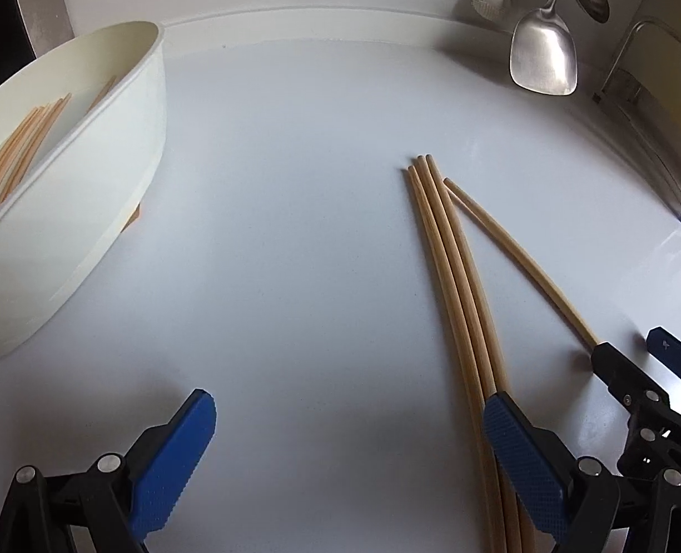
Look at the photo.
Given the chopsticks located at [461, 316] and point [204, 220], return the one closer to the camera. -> the chopsticks located at [461, 316]
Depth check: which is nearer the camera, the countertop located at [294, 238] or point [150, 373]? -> Point [150, 373] is in front.
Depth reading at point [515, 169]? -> I'd say 0.211 m.
